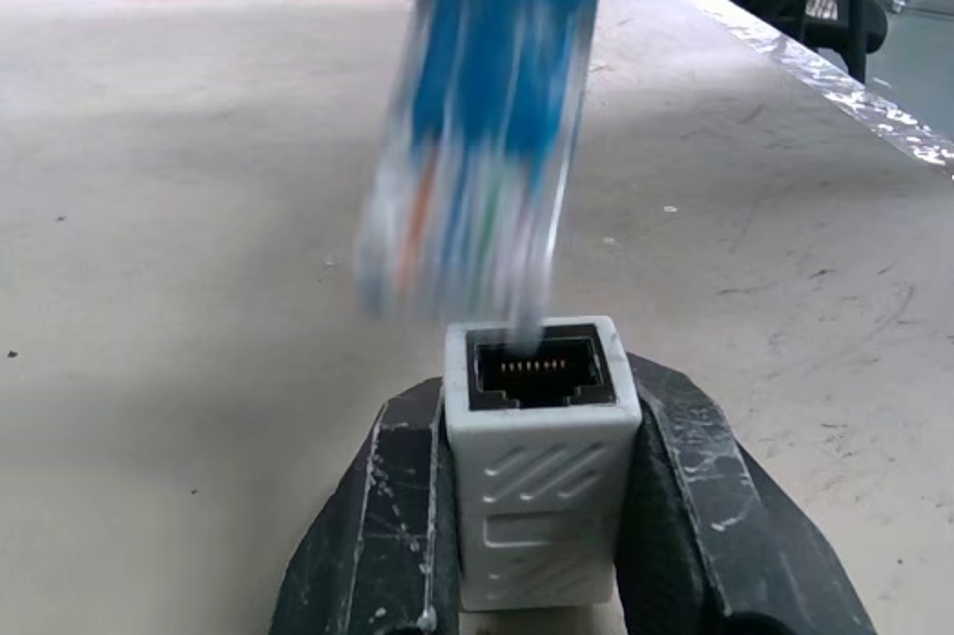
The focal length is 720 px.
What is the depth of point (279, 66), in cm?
23.0
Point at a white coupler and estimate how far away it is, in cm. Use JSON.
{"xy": [539, 478], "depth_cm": 7.8}
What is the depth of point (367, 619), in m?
0.059
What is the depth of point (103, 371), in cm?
12.2
